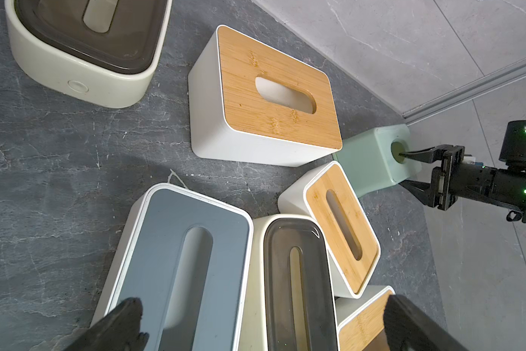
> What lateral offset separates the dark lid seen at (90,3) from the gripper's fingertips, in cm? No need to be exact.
17 cm left, approximately.
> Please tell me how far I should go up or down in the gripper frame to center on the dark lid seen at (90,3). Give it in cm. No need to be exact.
Should be 11 cm up.
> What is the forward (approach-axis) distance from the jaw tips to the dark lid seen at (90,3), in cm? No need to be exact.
22 cm in the pointing direction.
